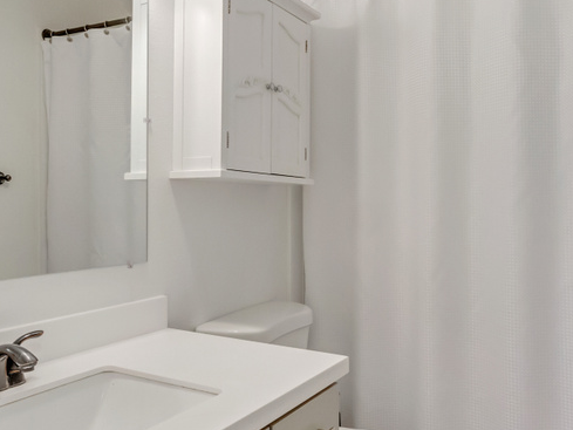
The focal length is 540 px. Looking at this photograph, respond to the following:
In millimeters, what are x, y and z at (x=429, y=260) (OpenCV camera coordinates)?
(484, 152, 1787)

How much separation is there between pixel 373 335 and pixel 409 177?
573 mm

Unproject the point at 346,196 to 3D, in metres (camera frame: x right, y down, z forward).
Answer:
(0.22, -0.07, 1.96)

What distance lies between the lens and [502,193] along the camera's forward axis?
1.68 m

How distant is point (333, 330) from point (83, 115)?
1.18 m

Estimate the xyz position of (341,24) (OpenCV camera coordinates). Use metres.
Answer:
(0.21, -0.70, 1.95)

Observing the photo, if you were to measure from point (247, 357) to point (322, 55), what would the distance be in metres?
1.26

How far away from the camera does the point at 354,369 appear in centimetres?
194

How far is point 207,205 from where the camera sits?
166cm

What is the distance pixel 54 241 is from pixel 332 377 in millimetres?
665

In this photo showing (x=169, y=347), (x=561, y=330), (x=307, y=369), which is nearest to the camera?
(x=307, y=369)

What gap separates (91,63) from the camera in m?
1.28

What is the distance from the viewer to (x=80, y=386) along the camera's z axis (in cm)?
106

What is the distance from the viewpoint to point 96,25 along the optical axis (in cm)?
129

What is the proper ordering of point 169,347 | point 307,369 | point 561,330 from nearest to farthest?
point 307,369 → point 169,347 → point 561,330

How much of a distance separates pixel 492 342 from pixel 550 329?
0.58 feet

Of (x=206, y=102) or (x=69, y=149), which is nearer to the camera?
(x=69, y=149)

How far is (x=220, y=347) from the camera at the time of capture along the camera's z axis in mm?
1234

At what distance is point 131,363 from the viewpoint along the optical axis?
1135 millimetres

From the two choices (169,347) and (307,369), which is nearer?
(307,369)

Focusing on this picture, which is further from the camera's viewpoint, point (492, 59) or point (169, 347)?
point (492, 59)

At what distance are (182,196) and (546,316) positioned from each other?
1.16 metres

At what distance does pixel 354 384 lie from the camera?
1960mm
